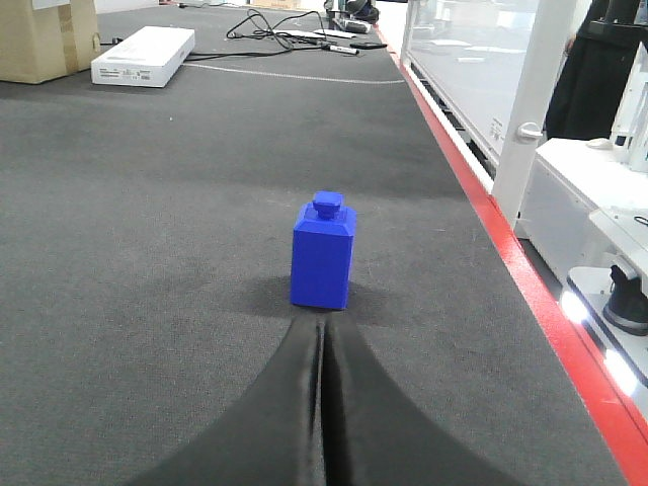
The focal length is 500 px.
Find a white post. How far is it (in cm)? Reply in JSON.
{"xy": [529, 101], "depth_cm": 59.1}
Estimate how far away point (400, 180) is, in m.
0.67
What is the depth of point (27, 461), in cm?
26.6
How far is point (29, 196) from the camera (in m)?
0.54
